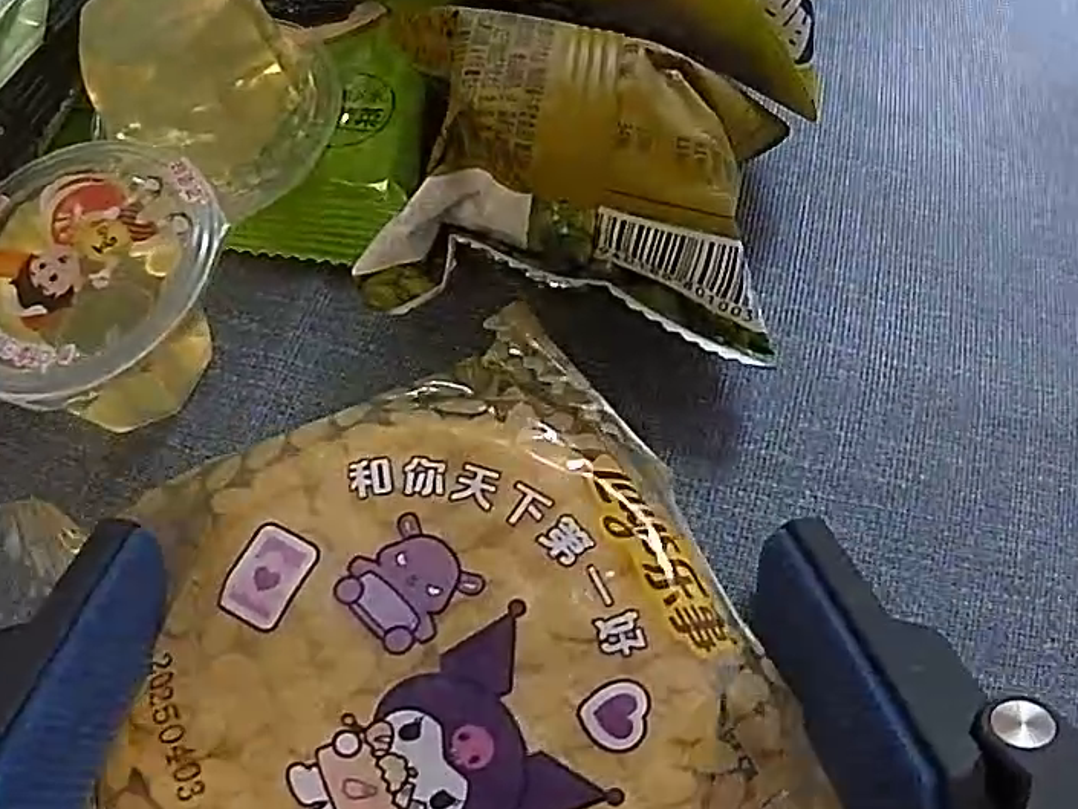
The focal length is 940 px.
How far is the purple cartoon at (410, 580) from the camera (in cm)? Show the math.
Physical span ≈ 1.4 cm
Opposite edges: (365, 626), (447, 544)
Apparent span = √((447 − 365)² + (626 − 544)²) = 116 px
Distance from the camera = focal length × physical span / apparent span = 940 × 1.4 / 116 = 11.3 cm
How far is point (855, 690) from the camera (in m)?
0.08
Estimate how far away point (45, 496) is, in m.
0.14
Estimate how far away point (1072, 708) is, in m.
0.10
